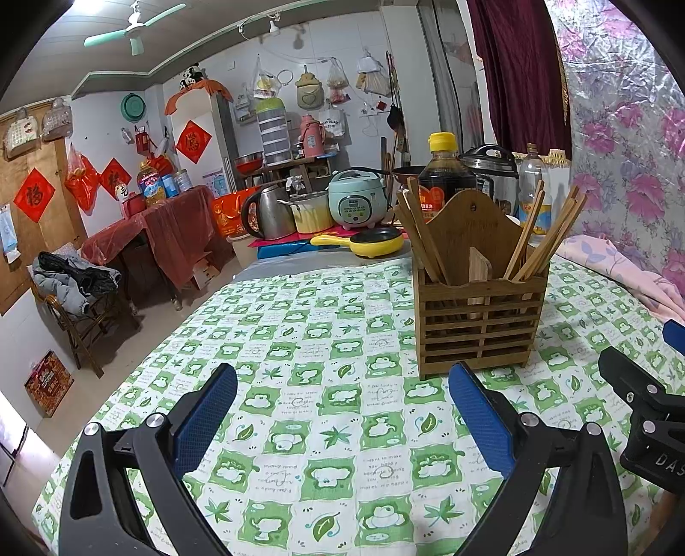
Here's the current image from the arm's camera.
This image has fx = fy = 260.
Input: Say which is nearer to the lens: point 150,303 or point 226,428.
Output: Point 226,428 is closer.
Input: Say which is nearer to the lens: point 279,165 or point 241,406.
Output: Point 241,406 is closer.
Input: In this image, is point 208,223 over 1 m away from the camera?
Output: yes
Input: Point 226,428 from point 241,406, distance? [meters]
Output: It's about 0.04 m.
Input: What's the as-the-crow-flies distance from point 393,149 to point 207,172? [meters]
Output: 1.71 m
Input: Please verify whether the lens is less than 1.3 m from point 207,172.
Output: no
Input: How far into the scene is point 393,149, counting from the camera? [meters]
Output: I'd estimate 2.09 m.
